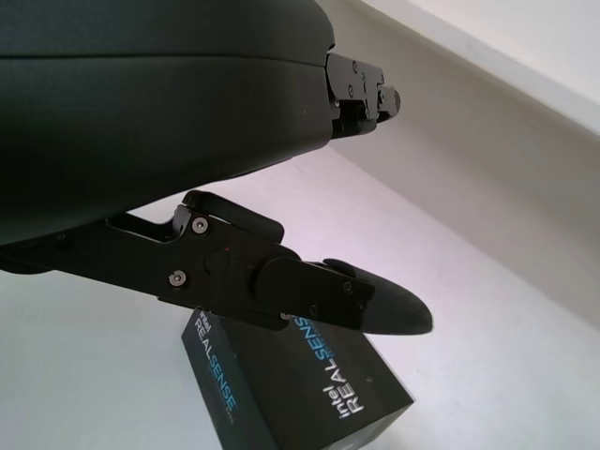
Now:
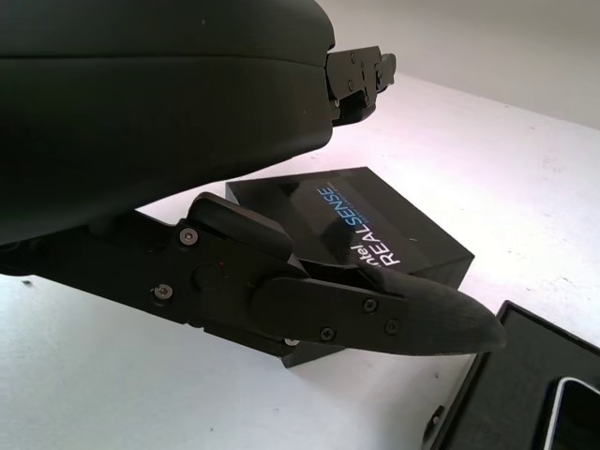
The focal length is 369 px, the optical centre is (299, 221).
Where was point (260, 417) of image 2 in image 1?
out of view
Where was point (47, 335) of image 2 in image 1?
out of view
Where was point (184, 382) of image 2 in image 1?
out of view
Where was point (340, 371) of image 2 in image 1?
out of view
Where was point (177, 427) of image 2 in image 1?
out of view
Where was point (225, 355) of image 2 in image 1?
out of view
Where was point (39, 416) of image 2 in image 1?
out of view
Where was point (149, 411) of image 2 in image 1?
out of view
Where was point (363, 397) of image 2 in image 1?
out of view
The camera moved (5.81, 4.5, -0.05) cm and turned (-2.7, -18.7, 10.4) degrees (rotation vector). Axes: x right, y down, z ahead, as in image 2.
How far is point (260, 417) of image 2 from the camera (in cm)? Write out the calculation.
Match in image 1: out of view, so can't triangulate
Depth by eye ~ 13.6 cm
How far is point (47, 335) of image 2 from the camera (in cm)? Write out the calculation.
Match in image 1: out of view, so can't triangulate
Depth by eye ~ 15.0 cm
